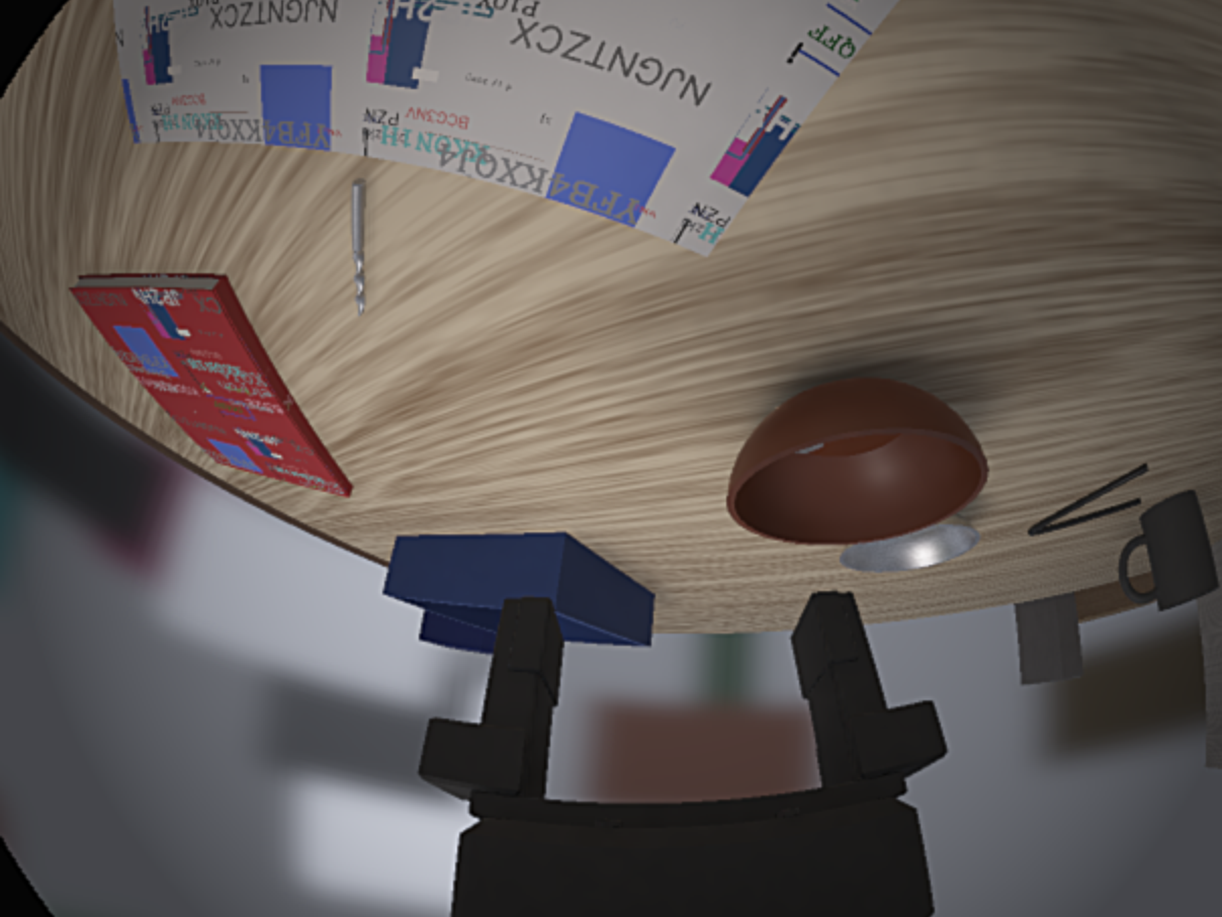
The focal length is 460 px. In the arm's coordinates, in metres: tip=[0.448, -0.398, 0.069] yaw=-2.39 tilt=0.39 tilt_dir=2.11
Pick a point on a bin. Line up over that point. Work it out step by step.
Bin: at (520, 573)
Going straight down, the gripper lands at: (692, 363)
Offset right in the picture ≈ -0.110 m
Offset up in the picture ≈ -0.205 m
Picture right, in the arm's axes = (cos(yaw), sin(yaw)) = (cos(-2.39), sin(-2.39)) = (-0.731, -0.683)
Picture up, in the arm's axes = (-sin(yaw), cos(yaw)) = (0.683, -0.731)
Move = offset right * picture right + offset up * picture up = -0.110 * (-0.731, -0.683) + (-0.205) * (0.683, -0.731) = (-0.060, 0.225) m
Target = tip + move = (0.448, -0.398) + (-0.060, 0.225) = (0.388, -0.173) m
Length of the move = sqrt((-0.060)^2 + 0.225^2) = 0.233 m
Lined up already (within 0.02 m)? 0.233 >= 0.02, so no
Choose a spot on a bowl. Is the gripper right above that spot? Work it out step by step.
Bowl: at (854, 470)
Going straight down, the gripper lands at: (692, 363)
Offset right in the picture ≈ 0.083 m
Offset up in the picture ≈ -0.054 m
Picture right, in the arm's axes = (cos(yaw), sin(yaw)) = (cos(-2.39), sin(-2.39)) = (-0.731, -0.683)
Picture up, in the arm's axes = (-sin(yaw), cos(yaw)) = (0.683, -0.731)
Move = offset right * picture right + offset up * picture up = 0.083 * (-0.731, -0.683) + (-0.054) * (0.683, -0.731) = (-0.098, -0.017) m
Target = tip + move = (0.448, -0.398) + (-0.098, -0.017) = (0.350, -0.415) m
Length of the move = sqrt((-0.098)^2 + (-0.017)^2) = 0.099 m
Lined up (within 0.02 m)? 0.099 >= 0.02, so no
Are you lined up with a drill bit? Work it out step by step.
Drill bit: at (359, 239)
Going straight down, the gripper lands at: (692, 363)
Offset right in the picture ≈ -0.105 m
Offset up in the picture ≈ 0.062 m
Picture right, in the arm's axes = (cos(yaw), sin(yaw)) = (cos(-2.39), sin(-2.39)) = (-0.731, -0.683)
Picture up, in the arm's axes = (-sin(yaw), cos(yaw)) = (0.683, -0.731)
Move = offset right * picture right + offset up * picture up = -0.105 * (-0.731, -0.683) + 0.062 * (0.683, -0.731) = (0.119, 0.026) m
Target = tip + move = (0.448, -0.398) + (0.119, 0.026) = (0.567, -0.372) m
Length of the move = sqrt(0.119^2 + 0.026^2) = 0.122 m
Lined up (within 0.02 m)? 0.122 >= 0.02, so no
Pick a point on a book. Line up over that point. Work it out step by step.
Book: at (209, 373)
Going straight down, the gripper lands at: (692, 363)
Offset right in the picture ≈ -0.245 m
Offset up in the picture ≈ 0.007 m (measured in the arm's xy plane; from this camera angle, the point appears below the landing spot)
Picture right, in the arm's axes = (cos(yaw), sin(yaw)) = (cos(-2.39), sin(-2.39)) = (-0.731, -0.683)
Picture up, in the arm's axes = (-sin(yaw), cos(yaw)) = (0.683, -0.731)
Move = offset right * picture right + offset up * picture up = -0.245 * (-0.731, -0.683) + 0.007 * (0.683, -0.731) = (0.184, 0.162) m
Target = tip + move = (0.448, -0.398) + (0.184, 0.162) = (0.632, -0.236) m
Length of the move = sqrt(0.184^2 + 0.162^2) = 0.245 m
Lined up already (within 0.02 m)? 0.245 >= 0.02, so no
